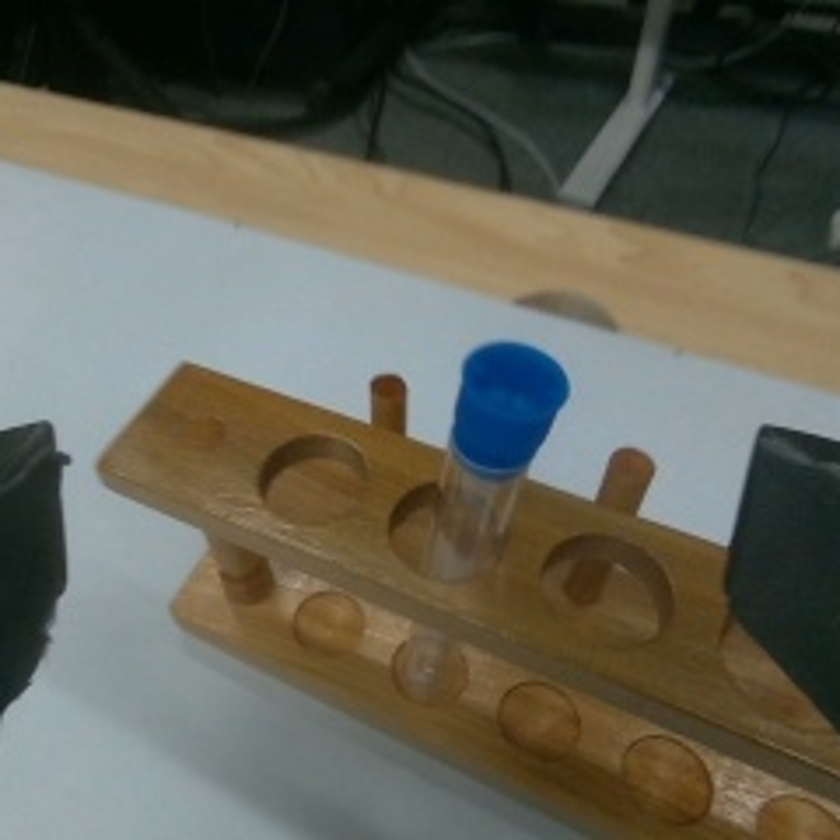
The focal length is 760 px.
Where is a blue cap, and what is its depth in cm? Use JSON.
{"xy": [516, 386], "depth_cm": 11.7}
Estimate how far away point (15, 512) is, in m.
0.073
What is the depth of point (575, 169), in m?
1.414
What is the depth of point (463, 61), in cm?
177.4
